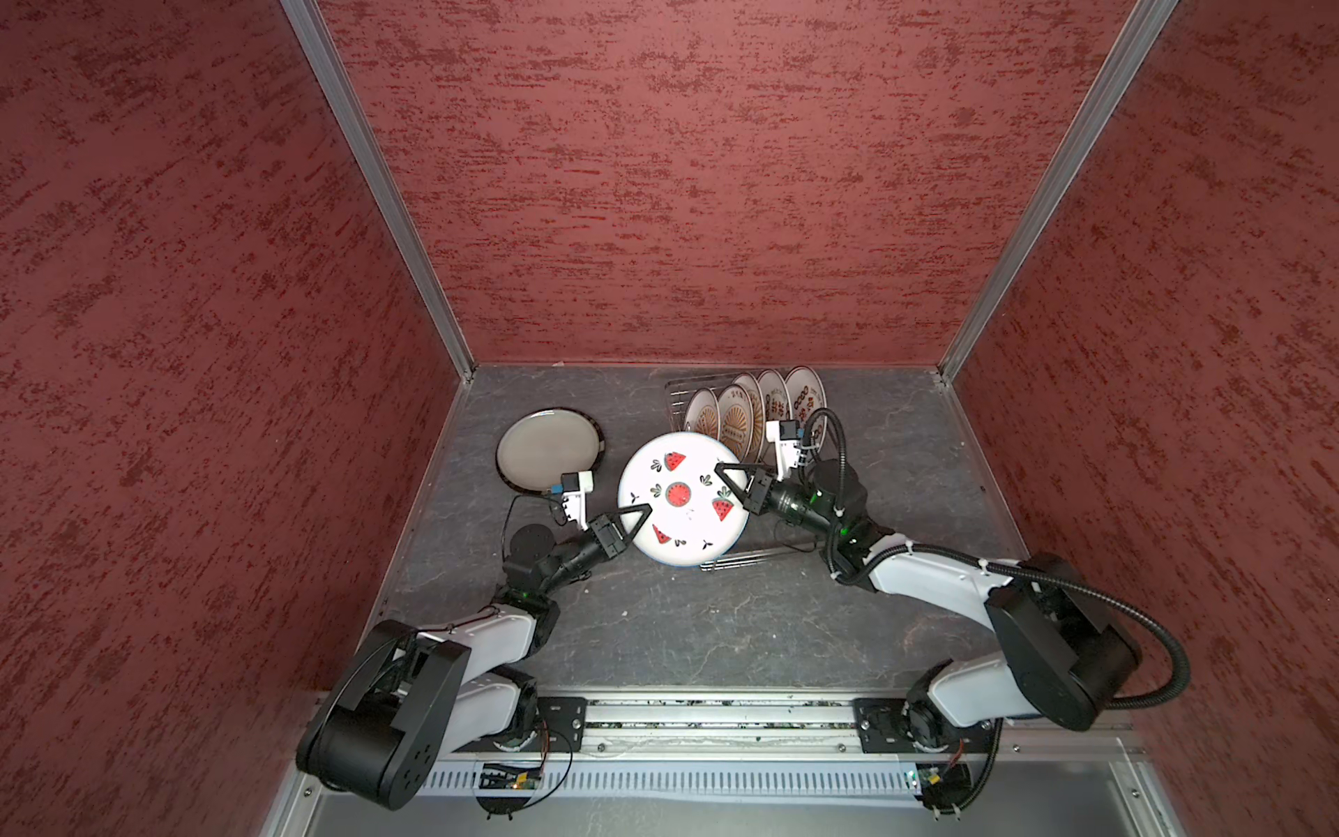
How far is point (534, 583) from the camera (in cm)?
65.6
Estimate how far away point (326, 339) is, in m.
0.790
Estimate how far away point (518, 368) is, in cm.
124.5
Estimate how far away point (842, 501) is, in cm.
62.6
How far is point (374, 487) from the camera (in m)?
0.918
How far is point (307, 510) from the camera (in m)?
0.743
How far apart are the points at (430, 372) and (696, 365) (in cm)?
61.7
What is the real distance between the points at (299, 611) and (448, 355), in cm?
65.0
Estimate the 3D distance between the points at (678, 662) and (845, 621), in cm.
29.0
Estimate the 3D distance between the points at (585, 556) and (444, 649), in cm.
26.8
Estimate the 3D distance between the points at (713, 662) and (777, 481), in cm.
32.3
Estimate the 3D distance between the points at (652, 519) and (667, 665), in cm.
23.9
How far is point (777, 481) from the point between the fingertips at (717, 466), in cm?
10.6
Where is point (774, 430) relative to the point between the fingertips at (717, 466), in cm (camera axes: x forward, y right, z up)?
-4.7, 8.3, 5.9
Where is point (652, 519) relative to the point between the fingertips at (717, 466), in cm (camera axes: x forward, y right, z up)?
-1.1, -10.3, -8.2
